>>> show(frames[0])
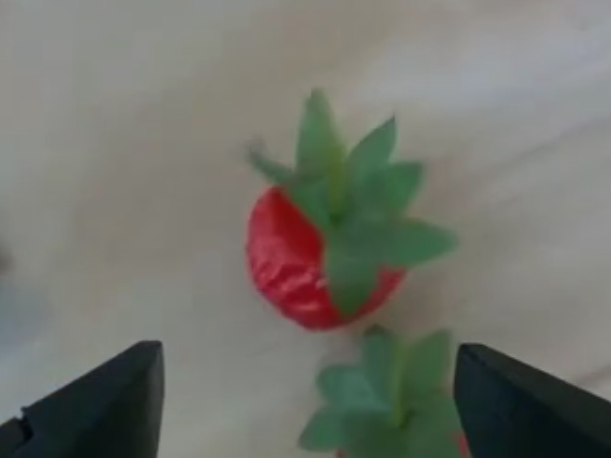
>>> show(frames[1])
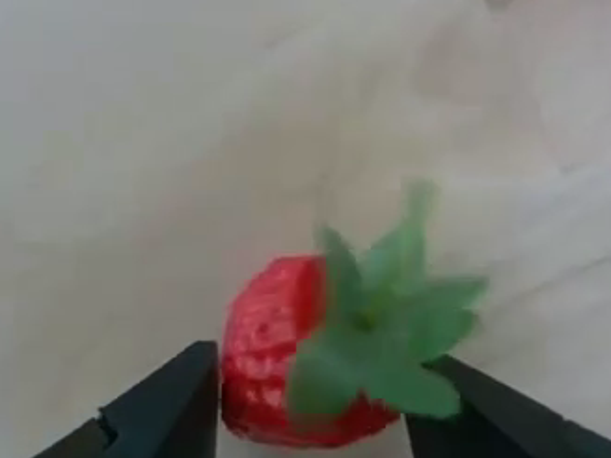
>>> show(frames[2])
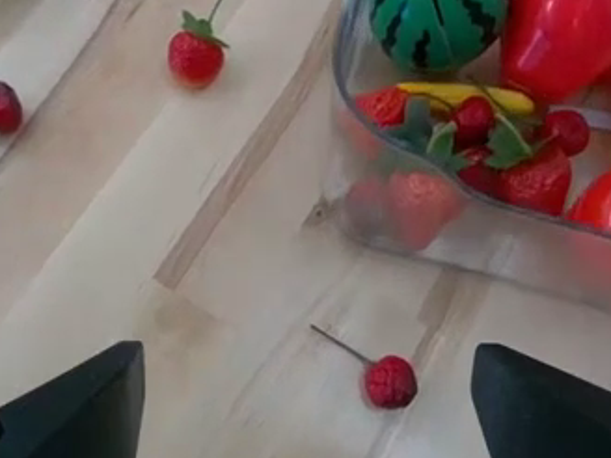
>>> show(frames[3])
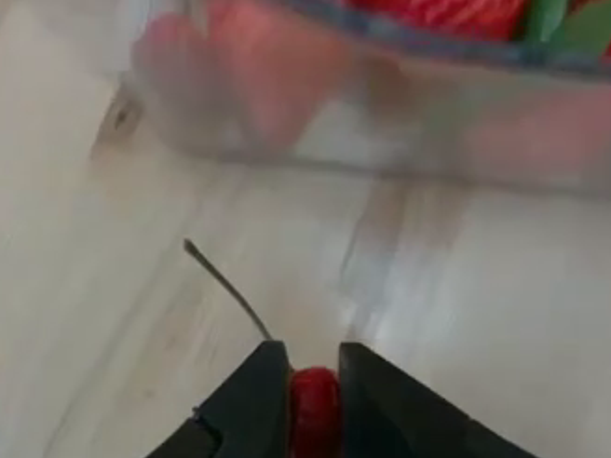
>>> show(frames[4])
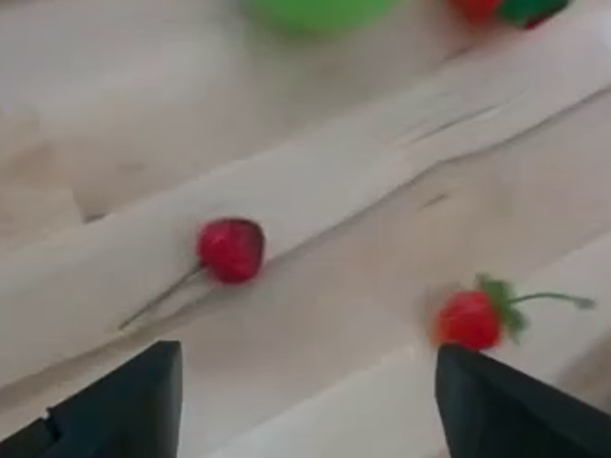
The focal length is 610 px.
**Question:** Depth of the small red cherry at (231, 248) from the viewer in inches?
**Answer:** About 7.6 inches.

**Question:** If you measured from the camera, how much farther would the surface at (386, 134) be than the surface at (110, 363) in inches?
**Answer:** About 1.7 inches.

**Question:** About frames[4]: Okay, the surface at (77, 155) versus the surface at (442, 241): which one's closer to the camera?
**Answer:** The surface at (77, 155).

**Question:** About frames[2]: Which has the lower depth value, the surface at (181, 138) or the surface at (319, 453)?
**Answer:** The surface at (319, 453).

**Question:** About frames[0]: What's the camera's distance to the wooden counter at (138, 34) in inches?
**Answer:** About 4.7 inches.

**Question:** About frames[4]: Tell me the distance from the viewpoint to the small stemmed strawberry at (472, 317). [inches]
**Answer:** About 8.7 inches.

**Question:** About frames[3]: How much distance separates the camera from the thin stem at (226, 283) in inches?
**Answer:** About 5.4 inches.

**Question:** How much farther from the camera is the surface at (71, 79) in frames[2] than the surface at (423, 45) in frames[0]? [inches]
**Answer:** 6.6 inches.

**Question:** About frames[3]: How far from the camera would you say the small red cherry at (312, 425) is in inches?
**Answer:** About 3.8 inches.

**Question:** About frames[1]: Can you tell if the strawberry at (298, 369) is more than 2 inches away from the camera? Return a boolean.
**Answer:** True

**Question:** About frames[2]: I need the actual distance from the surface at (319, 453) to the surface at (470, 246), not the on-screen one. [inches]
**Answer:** About 4.5 inches.

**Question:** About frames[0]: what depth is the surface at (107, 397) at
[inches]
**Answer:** About 3.0 inches.

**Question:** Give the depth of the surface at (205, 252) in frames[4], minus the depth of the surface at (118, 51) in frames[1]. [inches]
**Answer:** 3.7 inches.

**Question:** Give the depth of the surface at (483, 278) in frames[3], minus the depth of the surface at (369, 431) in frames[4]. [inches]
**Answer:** -3.1 inches.

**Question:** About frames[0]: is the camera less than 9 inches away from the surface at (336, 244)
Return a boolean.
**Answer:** True

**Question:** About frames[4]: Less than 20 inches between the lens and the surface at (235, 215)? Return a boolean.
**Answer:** True

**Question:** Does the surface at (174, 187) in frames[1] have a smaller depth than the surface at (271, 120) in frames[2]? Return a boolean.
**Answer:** True

